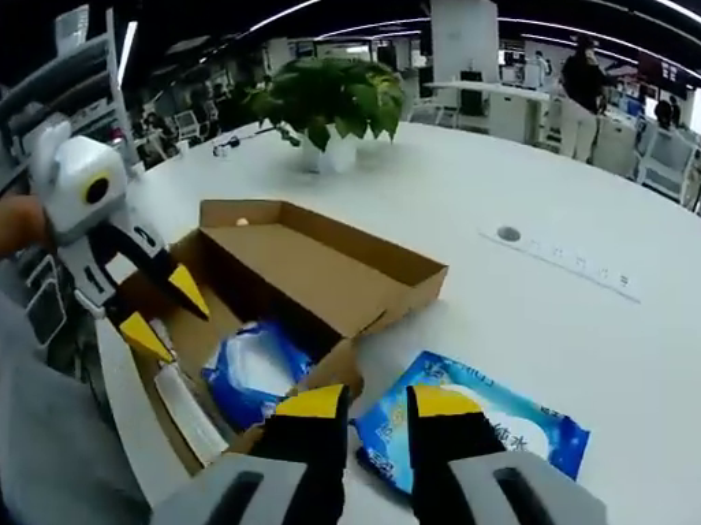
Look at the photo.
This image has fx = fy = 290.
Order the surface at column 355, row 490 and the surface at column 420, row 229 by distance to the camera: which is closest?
The surface at column 355, row 490.
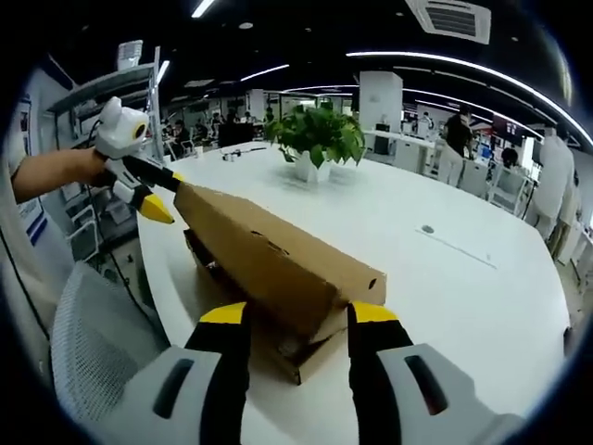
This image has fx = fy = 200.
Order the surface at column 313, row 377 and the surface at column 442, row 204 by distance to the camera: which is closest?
The surface at column 313, row 377.
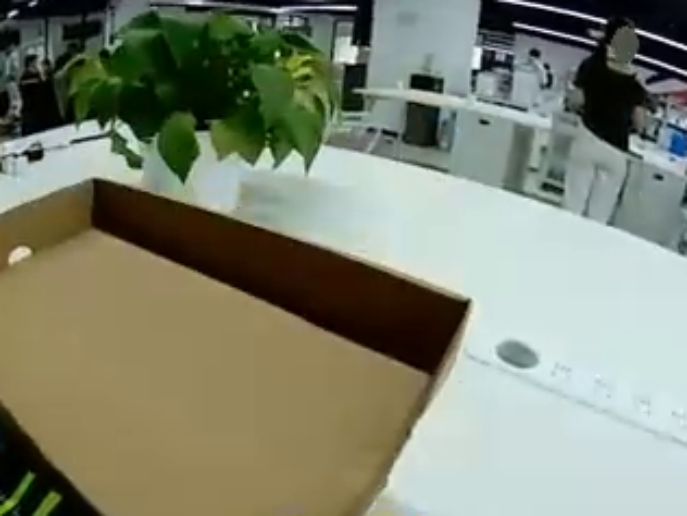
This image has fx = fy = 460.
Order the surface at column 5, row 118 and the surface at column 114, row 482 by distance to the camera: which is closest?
The surface at column 114, row 482.
